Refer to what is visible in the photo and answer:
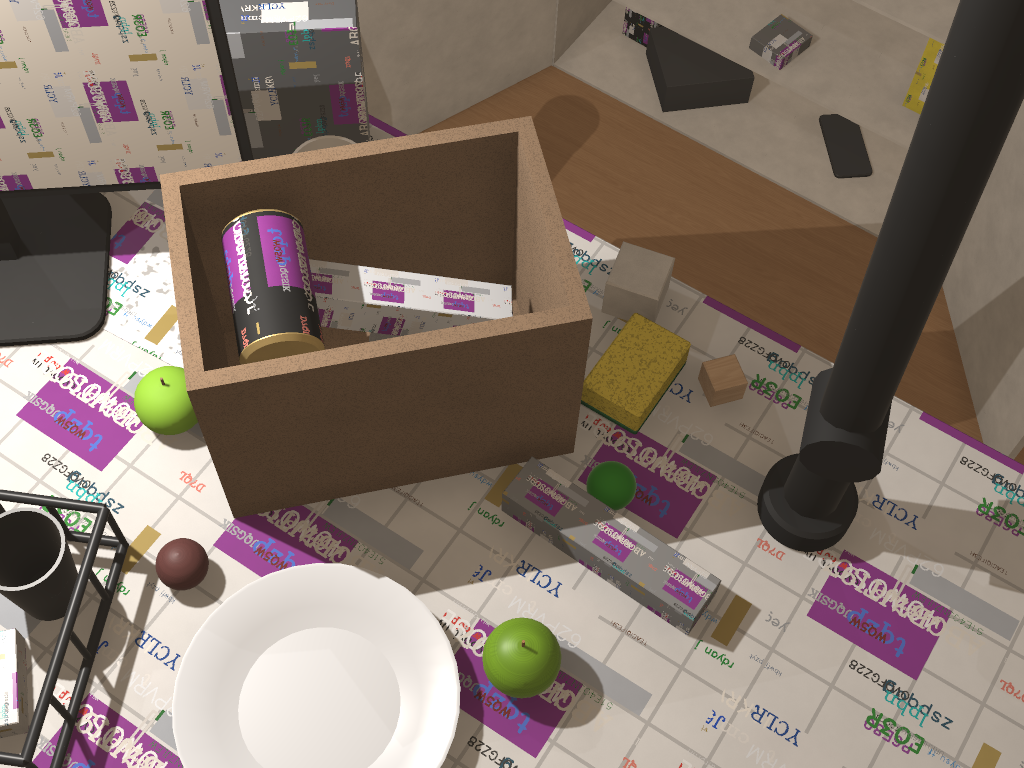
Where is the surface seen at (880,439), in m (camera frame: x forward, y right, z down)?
(1.009, 0.275, 0.041)

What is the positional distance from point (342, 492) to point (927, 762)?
52.5 cm

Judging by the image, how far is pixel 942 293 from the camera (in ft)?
7.834

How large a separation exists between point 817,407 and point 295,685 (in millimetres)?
466

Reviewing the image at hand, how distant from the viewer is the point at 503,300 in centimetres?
116.1

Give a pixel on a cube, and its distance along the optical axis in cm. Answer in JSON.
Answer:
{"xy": [722, 380], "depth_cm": 120.0}

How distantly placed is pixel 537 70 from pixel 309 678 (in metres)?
1.761

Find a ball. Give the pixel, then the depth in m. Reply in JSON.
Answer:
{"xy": [182, 564], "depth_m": 1.090}

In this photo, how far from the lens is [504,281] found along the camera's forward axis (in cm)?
127.5

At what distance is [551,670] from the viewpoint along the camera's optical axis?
41.37 inches

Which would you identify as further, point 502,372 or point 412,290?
point 412,290

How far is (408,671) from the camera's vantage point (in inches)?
42.70

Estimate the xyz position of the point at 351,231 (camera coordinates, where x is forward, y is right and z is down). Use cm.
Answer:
(115.6, -13.7, -13.1)

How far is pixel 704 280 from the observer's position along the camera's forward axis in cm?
238.9

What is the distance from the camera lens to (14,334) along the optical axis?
1.229 meters

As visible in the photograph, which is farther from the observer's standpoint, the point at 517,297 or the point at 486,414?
the point at 517,297

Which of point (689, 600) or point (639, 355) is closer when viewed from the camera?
point (689, 600)

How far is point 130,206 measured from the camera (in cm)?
131.8

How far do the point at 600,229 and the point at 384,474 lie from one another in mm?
1366
